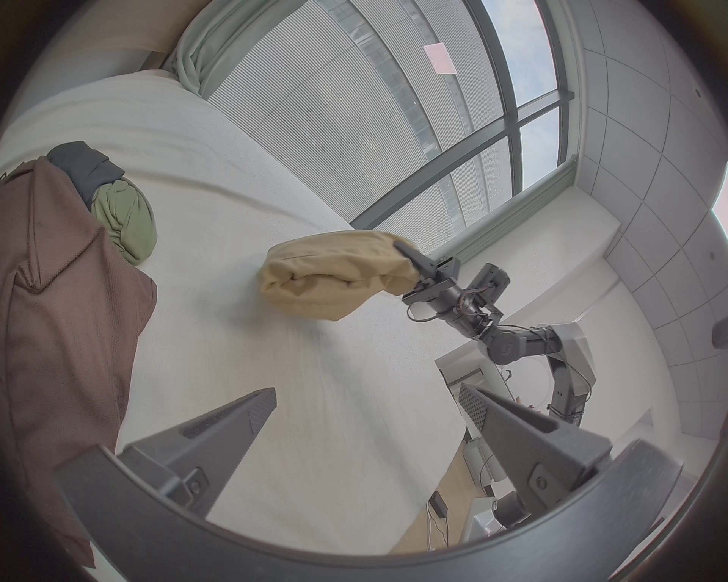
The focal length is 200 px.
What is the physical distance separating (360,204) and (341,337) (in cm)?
122.9

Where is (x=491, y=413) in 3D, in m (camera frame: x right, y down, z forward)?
(0.056, 0.053, 0.068)

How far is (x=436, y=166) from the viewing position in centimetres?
126.7

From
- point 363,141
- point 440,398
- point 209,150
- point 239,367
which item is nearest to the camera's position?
point 239,367

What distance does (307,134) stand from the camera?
92.2 cm

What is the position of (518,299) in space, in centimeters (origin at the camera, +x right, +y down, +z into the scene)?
(156.1, 7.6, 166.3)

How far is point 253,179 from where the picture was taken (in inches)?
21.28

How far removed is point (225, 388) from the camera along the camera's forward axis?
203 millimetres

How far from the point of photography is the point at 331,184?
48.51 inches

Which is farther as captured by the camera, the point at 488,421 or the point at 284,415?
the point at 284,415

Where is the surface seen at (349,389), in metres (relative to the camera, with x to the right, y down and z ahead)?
(-0.032, 0.211, 0.397)

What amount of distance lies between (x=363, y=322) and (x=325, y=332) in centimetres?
21.5

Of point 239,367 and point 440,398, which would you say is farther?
point 440,398

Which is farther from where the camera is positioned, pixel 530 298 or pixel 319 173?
pixel 530 298

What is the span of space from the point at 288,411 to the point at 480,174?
1989mm

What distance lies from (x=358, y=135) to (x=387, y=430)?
1435 mm

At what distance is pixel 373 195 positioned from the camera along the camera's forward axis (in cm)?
140.3

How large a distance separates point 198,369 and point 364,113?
1.372 m

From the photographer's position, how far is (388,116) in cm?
95.9

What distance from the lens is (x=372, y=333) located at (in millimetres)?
644

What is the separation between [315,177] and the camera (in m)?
1.152

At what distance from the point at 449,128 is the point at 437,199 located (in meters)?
0.564

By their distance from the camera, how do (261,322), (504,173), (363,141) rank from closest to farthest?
(261,322) → (363,141) → (504,173)
